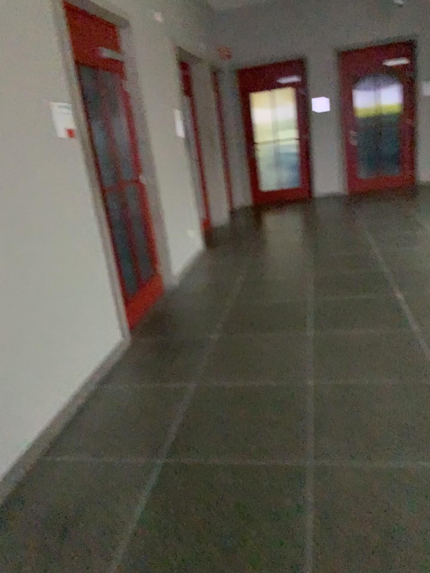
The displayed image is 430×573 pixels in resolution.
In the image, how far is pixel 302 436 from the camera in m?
2.26

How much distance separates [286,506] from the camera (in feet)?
6.09

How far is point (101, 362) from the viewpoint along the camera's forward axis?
10.3 feet

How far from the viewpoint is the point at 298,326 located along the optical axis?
3484mm

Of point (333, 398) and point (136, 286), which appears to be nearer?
point (333, 398)

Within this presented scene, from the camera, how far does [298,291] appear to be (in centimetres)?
421

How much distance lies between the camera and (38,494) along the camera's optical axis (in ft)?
6.89

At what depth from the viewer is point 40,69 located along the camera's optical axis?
8.75 feet

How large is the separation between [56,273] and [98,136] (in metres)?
1.30

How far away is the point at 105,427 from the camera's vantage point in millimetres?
2537

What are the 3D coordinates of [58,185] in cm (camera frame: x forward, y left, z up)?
(278, 91, 55)

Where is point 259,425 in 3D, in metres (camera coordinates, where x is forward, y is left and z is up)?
(2.39, -0.23, -0.73)

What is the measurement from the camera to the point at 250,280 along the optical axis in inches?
184

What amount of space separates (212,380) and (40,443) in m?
1.02

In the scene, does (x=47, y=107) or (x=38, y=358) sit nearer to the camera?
(x=38, y=358)

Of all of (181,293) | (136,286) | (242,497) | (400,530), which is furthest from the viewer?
(181,293)

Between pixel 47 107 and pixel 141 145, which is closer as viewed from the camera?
pixel 47 107

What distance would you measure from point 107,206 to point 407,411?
246 centimetres

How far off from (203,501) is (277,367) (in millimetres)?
1151

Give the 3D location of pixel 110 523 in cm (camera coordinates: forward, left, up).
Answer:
(189, 41, -97)

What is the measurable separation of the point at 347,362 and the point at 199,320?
1.35 meters

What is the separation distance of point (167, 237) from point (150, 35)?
194cm

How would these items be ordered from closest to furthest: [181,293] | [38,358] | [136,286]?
[38,358], [136,286], [181,293]
